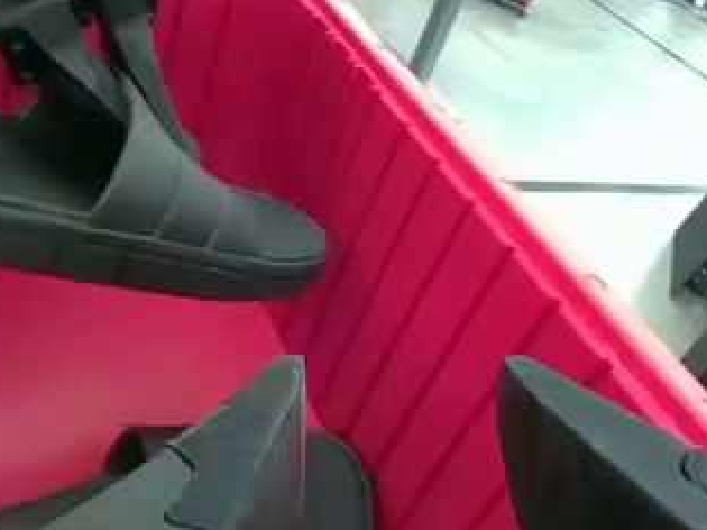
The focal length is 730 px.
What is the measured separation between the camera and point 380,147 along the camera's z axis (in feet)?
1.241

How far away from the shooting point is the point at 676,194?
3.069m

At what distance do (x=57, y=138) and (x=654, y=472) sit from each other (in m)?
0.304

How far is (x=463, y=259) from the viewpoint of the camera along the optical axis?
0.327 meters

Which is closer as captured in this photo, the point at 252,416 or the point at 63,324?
the point at 252,416

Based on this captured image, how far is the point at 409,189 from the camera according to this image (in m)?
0.359

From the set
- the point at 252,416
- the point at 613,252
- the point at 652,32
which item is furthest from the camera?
the point at 652,32

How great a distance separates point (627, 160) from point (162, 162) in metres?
3.157

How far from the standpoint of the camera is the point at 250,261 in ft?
1.082

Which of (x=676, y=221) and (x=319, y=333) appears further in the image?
(x=676, y=221)

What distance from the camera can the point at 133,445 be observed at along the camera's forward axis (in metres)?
0.339

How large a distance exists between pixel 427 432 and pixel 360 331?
0.072m

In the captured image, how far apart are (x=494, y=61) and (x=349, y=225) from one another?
3381 millimetres

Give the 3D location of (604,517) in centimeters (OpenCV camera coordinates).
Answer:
(2.5, 2.5, 7.3)

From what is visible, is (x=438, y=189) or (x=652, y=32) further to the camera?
(x=652, y=32)

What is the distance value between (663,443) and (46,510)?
0.310 m

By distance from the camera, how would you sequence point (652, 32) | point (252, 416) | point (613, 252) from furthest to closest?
point (652, 32), point (613, 252), point (252, 416)

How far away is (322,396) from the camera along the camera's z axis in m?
0.437

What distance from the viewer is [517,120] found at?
311.1 centimetres

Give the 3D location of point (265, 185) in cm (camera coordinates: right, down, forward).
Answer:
(-6.0, -5.4, 49.1)

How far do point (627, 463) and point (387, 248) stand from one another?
30.6 cm

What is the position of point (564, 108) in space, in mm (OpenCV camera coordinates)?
(974, -724, 3394)

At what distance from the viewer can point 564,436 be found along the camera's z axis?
8.1cm
